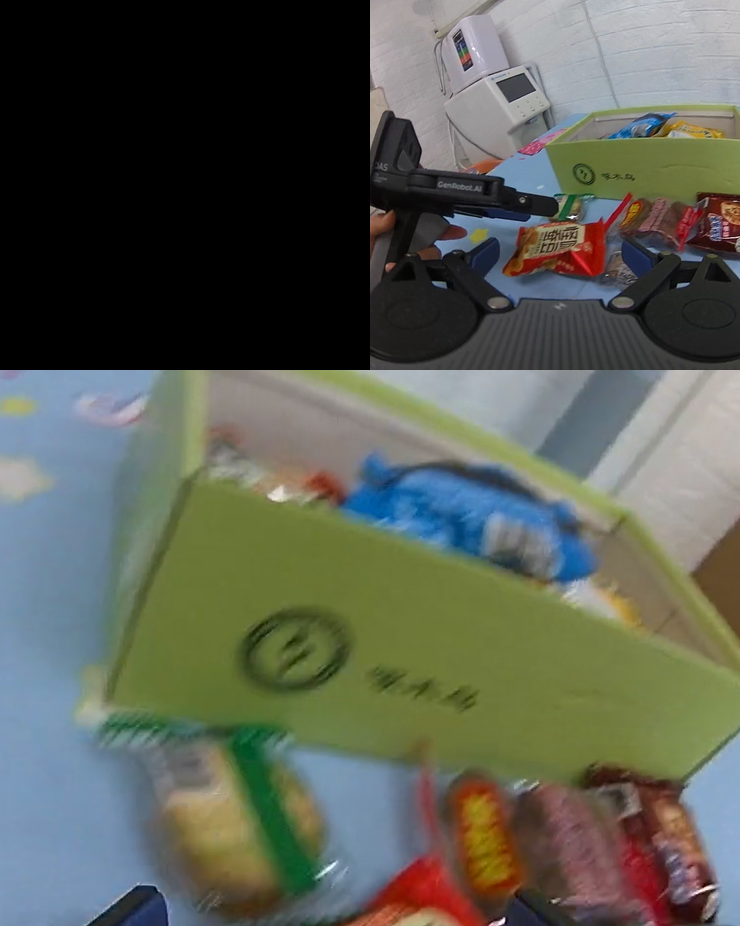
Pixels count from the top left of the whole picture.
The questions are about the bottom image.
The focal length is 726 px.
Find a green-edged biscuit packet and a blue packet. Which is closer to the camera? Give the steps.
Green-edged biscuit packet: pixel (242, 821), depth ≈ 20.1 cm
Blue packet: pixel (474, 510), depth ≈ 26.4 cm
Comparison: 20.1 < 26.4
Closer: green-edged biscuit packet
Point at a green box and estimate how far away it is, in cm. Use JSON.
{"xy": [426, 666], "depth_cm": 24.3}
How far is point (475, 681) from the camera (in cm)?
25.4
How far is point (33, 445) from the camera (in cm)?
31.0
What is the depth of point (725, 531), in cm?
89.8
